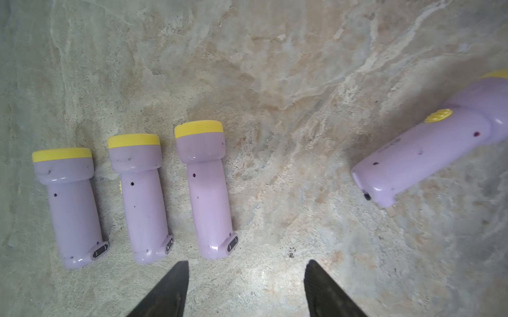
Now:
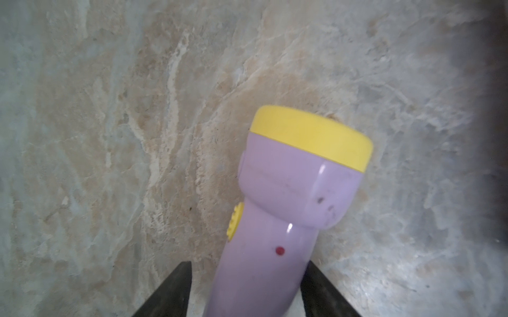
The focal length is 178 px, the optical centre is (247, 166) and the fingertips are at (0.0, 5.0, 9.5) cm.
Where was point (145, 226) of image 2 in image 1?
[336, 93]
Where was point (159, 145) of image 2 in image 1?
[383, 51]
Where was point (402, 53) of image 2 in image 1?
out of view
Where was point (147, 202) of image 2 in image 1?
[348, 79]
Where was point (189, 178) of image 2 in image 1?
[388, 84]
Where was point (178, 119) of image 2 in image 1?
[407, 45]
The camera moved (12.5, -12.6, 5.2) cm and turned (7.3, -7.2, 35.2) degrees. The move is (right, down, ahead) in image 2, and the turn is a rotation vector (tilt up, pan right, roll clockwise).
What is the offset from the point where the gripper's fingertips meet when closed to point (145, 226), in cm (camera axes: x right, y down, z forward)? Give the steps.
Same point in image 1: (336, 93)
Lens distortion: small
With the camera's turn undone = (336, 93) rotated by (-7.3, 7.2, -35.2) degrees = (305, 71)
Shift in x = 305 - 145 = 160 px
Pixels from centre = 305 - 247 = 58 px
Depth = (focal length × move right - pixels from centre × move ahead) / shift = (178 × 12.5 - 58 × 5.2) / 160 = (2225 - 301.6) / 160 = 1923.4 / 160 = 12.0 cm
Right of the camera ≈ -6.8 cm
Down from the camera ≈ 3.8 cm
From the fingertips = (right, down, depth) - fingertips = (-6.8, 3.8, 12.0) - (0.0, 5.0, 9.5) = (-6.8, -1.2, 2.5) cm
Between the fingers? no
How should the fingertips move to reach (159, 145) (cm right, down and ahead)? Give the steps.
Same point in image 1: (383, 51)
Lens distortion: small
With the camera's turn undone = (383, 51) rotated by (-7.3, 7.2, -35.2) degrees = (318, 12)
Shift in x = 318 - 159 = 159 px
Pixels from centre = 318 - 247 = 71 px
Depth = (focal length × move right - pixels from centre × move ahead) / shift = (178 × 12.5 - 71 × 5.2) / 159 = (2225 - 369.2) / 159 = 1855.8 / 159 = 11.7 cm
Right of the camera = (x - centre x) × depth / focal length = (159 - 247) × 11.7 / 178 = -5.8 cm
Down from the camera = (y - centre y) × depth / focal length = (145 - 166) × 11.7 / 178 = -1.4 cm
From the fingertips = (right, down, depth) - fingertips = (-5.8, -1.4, 11.7) - (0.0, 5.0, 9.5) = (-5.8, -6.4, 2.2) cm
Between the fingers? no
